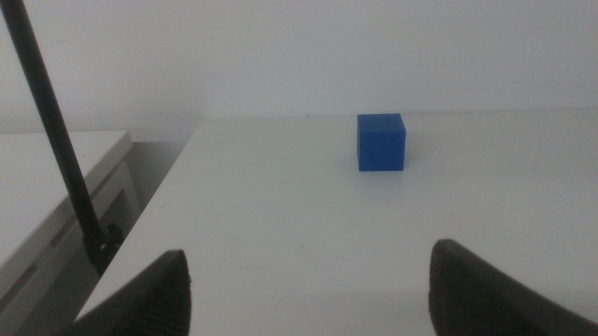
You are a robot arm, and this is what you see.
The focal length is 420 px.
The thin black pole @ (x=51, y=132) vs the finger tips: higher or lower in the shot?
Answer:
higher
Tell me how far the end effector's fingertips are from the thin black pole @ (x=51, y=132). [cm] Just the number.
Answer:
38.0
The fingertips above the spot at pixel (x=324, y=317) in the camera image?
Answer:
yes
